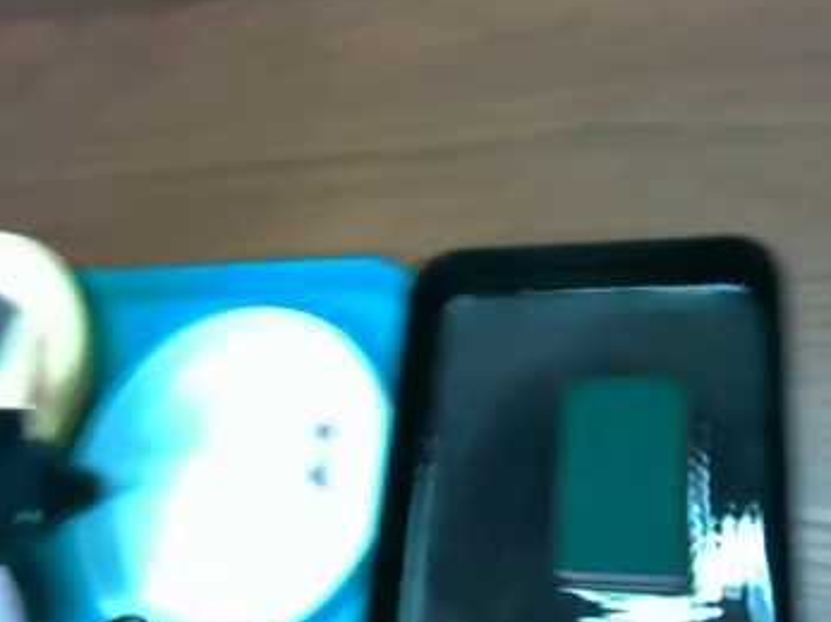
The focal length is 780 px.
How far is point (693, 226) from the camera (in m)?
0.422
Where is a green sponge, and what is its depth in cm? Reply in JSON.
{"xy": [621, 460], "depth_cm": 35.1}
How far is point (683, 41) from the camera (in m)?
0.469
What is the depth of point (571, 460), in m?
0.357
